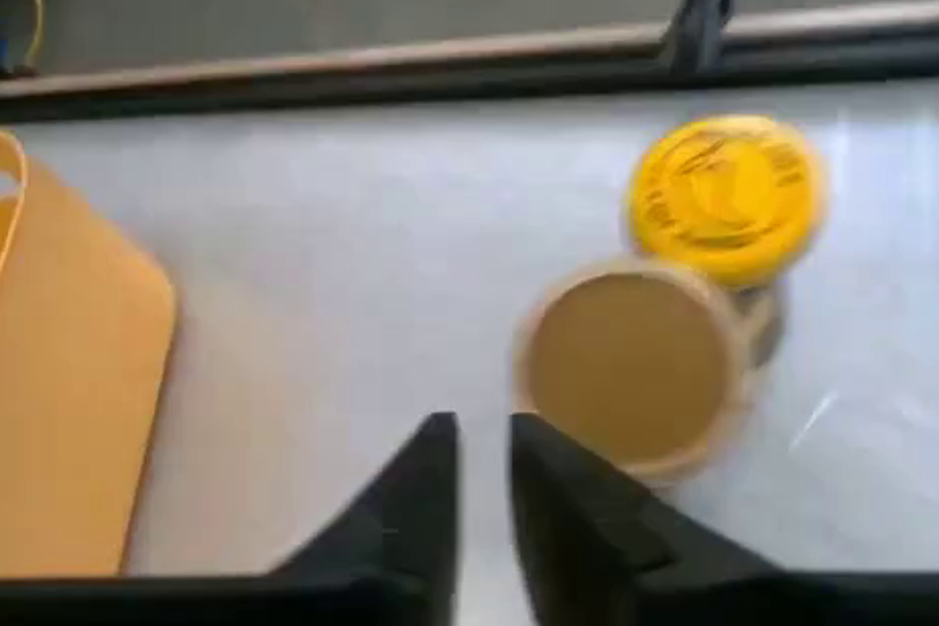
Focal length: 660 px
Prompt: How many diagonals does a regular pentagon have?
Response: Five diagonals

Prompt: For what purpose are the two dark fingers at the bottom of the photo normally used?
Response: They are normally used to grasp and hold objects.

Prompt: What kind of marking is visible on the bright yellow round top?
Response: It bears dark lettering and curved markings.

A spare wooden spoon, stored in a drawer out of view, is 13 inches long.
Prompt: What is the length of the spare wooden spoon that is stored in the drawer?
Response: The spare wooden spoon is 13 inches long.

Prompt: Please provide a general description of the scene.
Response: The view looks down on a pale grey surface on which a yellow round-topped item stands beside a round item with a brown top and a cream rim. An orange object with an opening near its upper end lies at the left. Dark gripper fingers extend from the bottom edge, and a dark edge runs across the top.

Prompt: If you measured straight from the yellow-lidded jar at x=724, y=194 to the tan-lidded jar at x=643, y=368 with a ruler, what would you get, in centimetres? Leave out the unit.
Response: 5.4

